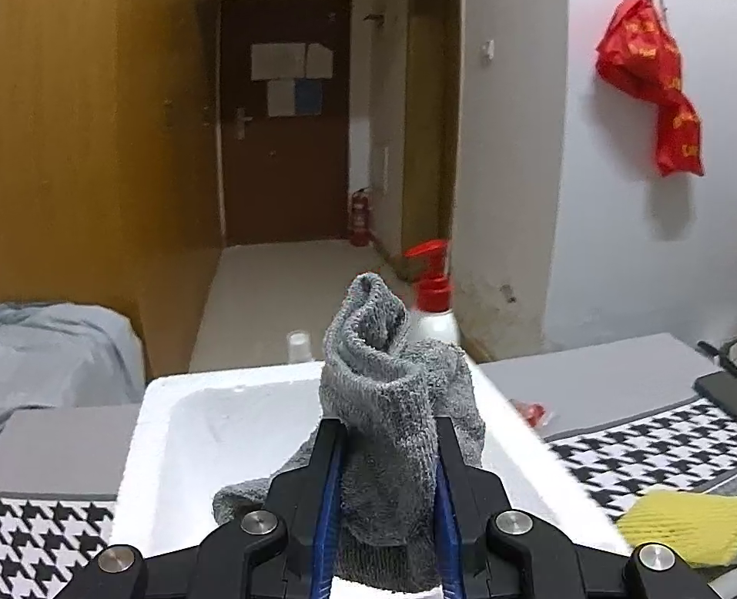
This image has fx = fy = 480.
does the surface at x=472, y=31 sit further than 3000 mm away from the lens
nope
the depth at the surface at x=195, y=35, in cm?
Looks like 223 cm.
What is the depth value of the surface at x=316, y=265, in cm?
It's about 336 cm away.
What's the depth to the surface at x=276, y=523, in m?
Its depth is about 0.07 m.
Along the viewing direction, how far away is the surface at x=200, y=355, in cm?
213 cm from the camera.
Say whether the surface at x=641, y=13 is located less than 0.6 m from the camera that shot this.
nope
